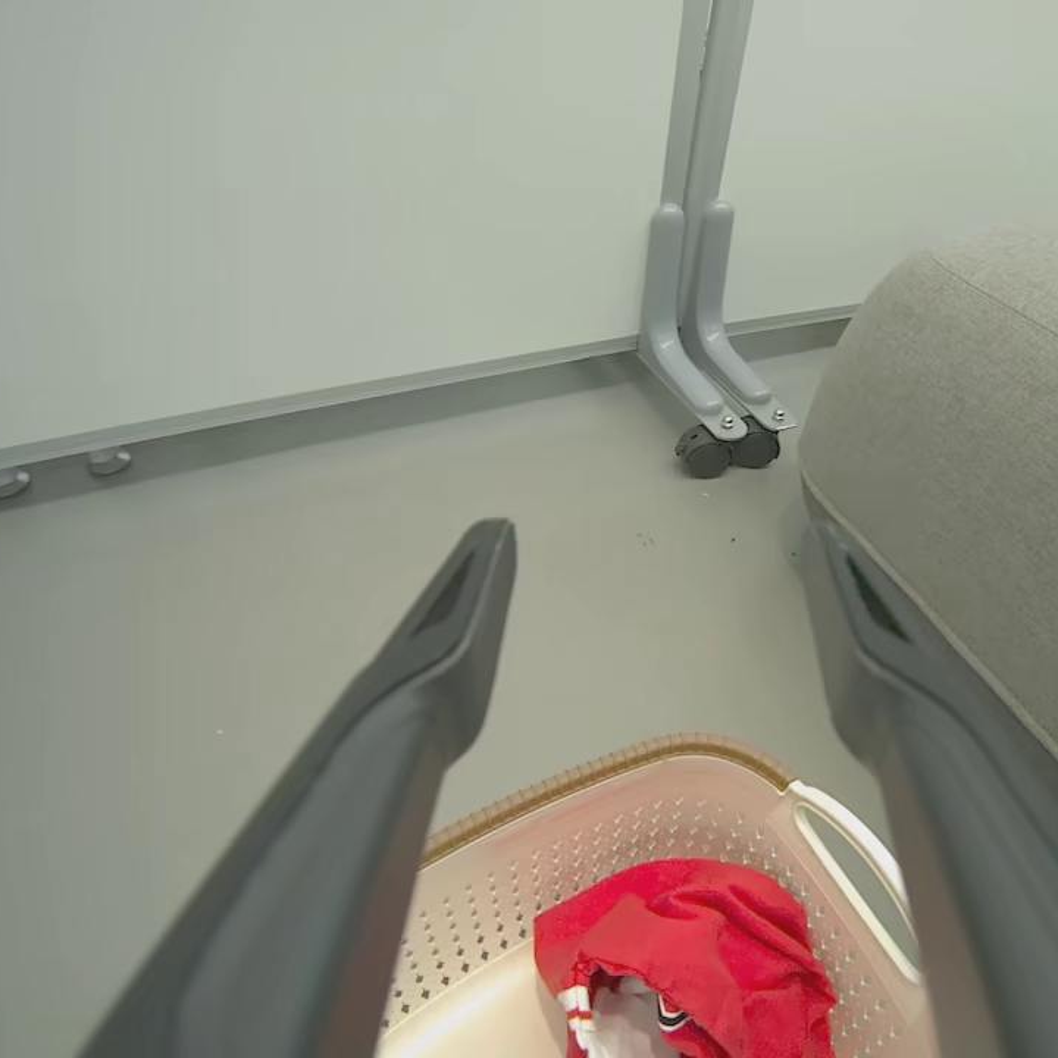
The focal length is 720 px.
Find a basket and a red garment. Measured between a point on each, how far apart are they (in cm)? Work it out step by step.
Basket: pixel (685, 795), depth ≈ 42.4 cm
Red garment: pixel (685, 923), depth ≈ 35.6 cm
Offset across the image ≈ 3.8 cm
Depth offset = 42.4 − 35.6 = 6.8 cm
Total distance = √(offset across the image² + depth offset²) = √(3.8² + 6.8²) = 7.8 cm
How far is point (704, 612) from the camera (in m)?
0.669
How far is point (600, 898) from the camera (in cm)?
40.3
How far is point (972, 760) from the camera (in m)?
0.070
